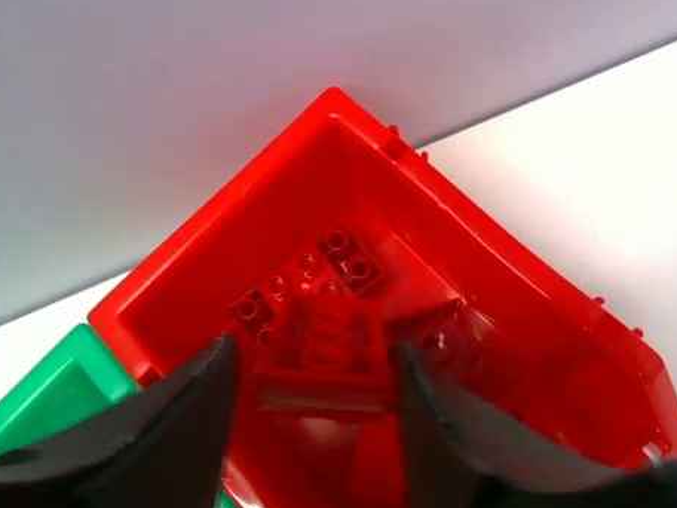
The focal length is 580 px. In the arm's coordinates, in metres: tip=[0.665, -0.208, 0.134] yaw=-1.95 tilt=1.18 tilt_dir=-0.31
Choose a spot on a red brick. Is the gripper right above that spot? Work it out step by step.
Red brick: at (322, 337)
Spot straight below the gripper: (314, 350)
Gap right in the picture ≈ 0.001 m
Gap up in the picture ≈ 0.004 m
Picture right, in the arm's axes = (cos(yaw), sin(yaw)) = (cos(-1.95), sin(-1.95)) = (-0.370, -0.929)
Picture up, in the arm's axes = (-sin(yaw), cos(yaw)) = (0.929, -0.370)
Move = gap right × picture right + gap up × picture up = 0.001 × (-0.370, -0.929) + 0.004 × (0.929, -0.370) = (0.003, -0.002) m
New position = tip + move = (0.665, -0.208) + (0.003, -0.002) = (0.668, -0.210) m
Length of the move = √(0.003² + (-0.002)²) = 0.004 m
Lined up (within 0.02 m)? 0.004 < 0.02, so yes
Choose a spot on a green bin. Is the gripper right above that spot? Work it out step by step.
Green bin: at (37, 404)
Spot straight below the gripper: (314, 350)
Gap right in the picture ≈ -0.106 m
Gap up in the picture ≈ -0.011 m
Picture right, in the arm's axes = (cos(yaw), sin(yaw)) = (cos(-1.95), sin(-1.95)) = (-0.370, -0.929)
Picture up, in the arm's axes = (-sin(yaw), cos(yaw)) = (0.929, -0.370)
Move = gap right × picture right + gap up × picture up = -0.106 × (-0.370, -0.929) + (-0.011) × (0.929, -0.370) = (0.029, 0.103) m
New position = tip + move = (0.665, -0.208) + (0.029, 0.103) = (0.694, -0.105) m
Length of the move = √(0.029² + 0.103²) = 0.107 m
Lined up (within 0.02 m)? 0.107 ≥ 0.02, so no
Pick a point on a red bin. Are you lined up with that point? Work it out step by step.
Red bin: at (518, 293)
Spot straight below the gripper: (314, 350)
Gap right in the picture ≈ 0.057 m
Gap up in the picture ≈ 0.025 m
Picture right, in the arm's axes = (cos(yaw), sin(yaw)) = (cos(-1.95), sin(-1.95)) = (-0.370, -0.929)
Picture up, in the arm's axes = (-sin(yaw), cos(yaw)) = (0.929, -0.370)
Move = gap right × picture right + gap up × picture up = 0.057 × (-0.370, -0.929) + 0.025 × (0.929, -0.370) = (0.002, -0.062) m
New position = tip + move = (0.665, -0.208) + (0.002, -0.062) = (0.667, -0.270) m
Length of the move = √(0.002² + (-0.062)²) = 0.062 m
Lined up (within 0.02 m)? 0.062 ≥ 0.02, so no
